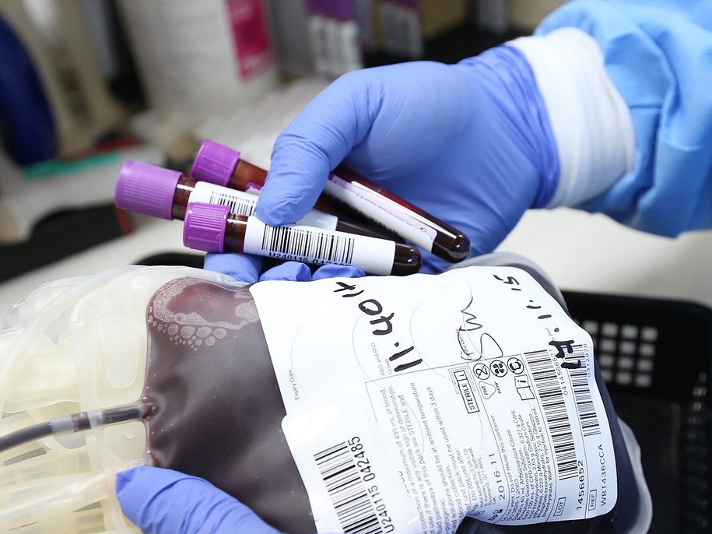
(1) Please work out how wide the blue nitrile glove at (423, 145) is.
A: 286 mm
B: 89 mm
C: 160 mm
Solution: B
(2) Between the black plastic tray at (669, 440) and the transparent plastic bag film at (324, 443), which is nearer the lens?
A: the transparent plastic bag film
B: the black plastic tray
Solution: A
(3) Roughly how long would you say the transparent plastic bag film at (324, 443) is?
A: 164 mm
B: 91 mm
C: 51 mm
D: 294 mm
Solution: A
